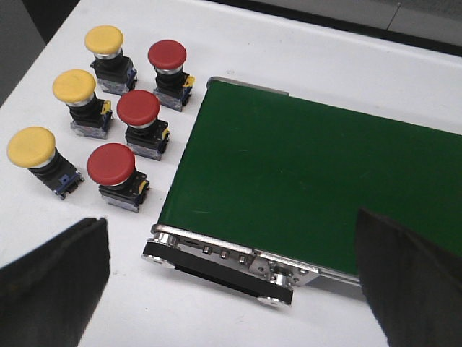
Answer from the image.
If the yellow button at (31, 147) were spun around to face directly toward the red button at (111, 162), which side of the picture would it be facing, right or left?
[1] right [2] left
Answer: [1] right
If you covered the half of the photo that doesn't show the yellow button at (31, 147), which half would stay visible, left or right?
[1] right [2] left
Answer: [2] left
